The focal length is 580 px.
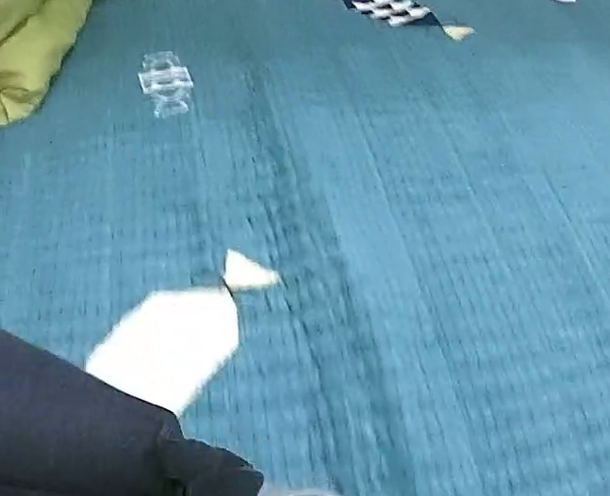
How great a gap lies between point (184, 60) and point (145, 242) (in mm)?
215

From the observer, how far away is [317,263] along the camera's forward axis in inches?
13.97

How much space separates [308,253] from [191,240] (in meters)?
0.074

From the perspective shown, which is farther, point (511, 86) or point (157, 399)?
point (511, 86)

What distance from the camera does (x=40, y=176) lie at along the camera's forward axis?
1.313 ft

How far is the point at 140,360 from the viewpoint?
0.308 m

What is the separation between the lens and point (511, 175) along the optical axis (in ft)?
1.376

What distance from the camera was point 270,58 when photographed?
501 millimetres

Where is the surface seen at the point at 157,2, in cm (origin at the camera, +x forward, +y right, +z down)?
(57.7, -14.5, -27.1)

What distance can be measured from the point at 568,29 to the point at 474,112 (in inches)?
9.89

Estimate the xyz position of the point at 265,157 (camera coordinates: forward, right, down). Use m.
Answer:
(0.418, -0.027, -0.066)

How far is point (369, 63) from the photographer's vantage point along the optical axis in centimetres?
50.1

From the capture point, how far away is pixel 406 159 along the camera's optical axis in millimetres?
422

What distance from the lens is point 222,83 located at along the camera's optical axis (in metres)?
0.475

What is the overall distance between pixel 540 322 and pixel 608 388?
5.9 cm

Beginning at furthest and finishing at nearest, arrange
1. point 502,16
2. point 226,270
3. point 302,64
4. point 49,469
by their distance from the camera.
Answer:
point 502,16
point 302,64
point 226,270
point 49,469

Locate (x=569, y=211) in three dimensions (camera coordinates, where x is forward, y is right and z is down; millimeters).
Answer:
(400, 196, -34)

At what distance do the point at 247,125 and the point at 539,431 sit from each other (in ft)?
0.971

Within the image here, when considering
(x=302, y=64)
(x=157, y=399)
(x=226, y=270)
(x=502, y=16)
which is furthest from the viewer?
(x=502, y=16)

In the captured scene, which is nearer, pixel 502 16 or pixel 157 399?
pixel 157 399

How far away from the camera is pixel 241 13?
557 mm

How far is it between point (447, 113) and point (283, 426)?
0.970ft

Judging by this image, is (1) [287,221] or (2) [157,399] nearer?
(2) [157,399]
